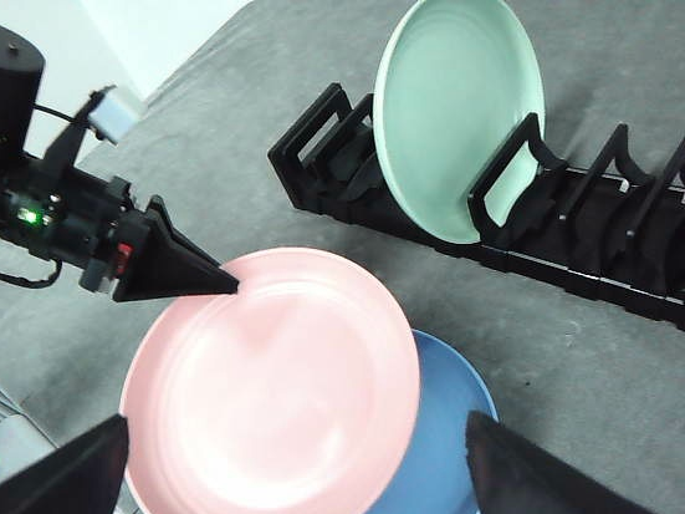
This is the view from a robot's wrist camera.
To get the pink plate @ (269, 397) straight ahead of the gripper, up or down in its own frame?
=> Down.
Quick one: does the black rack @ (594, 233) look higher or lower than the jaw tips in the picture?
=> Higher.
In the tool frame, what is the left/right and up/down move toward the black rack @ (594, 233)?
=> Right: 0.232 m, then down: 0.041 m.
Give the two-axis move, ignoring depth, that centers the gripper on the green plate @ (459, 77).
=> Right: 0.135 m, then up: 0.073 m.
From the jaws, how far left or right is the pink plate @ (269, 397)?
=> Left: 0.020 m.
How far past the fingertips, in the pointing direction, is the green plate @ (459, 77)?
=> 0.398 m.
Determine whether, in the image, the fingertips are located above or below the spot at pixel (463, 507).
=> Above.
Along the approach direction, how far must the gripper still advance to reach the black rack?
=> 0.323 m.
